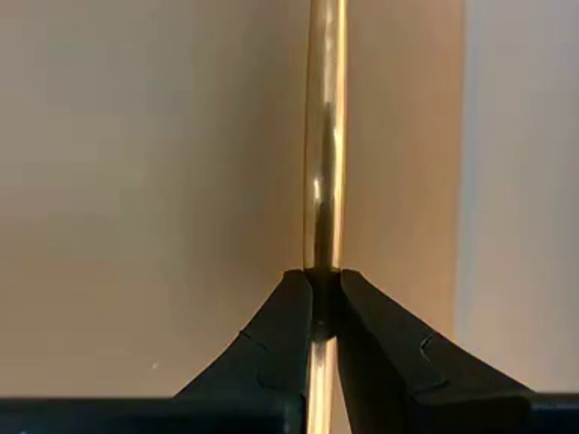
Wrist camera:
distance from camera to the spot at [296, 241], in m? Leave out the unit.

0.116

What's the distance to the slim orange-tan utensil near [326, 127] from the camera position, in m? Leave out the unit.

0.113

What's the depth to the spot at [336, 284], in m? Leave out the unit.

0.100

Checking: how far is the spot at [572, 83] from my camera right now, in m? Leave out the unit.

0.124

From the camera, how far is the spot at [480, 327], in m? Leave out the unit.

0.128

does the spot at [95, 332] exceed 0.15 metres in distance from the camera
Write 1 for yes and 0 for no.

0

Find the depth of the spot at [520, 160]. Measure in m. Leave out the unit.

0.123

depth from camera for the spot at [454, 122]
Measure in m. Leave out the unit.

0.120

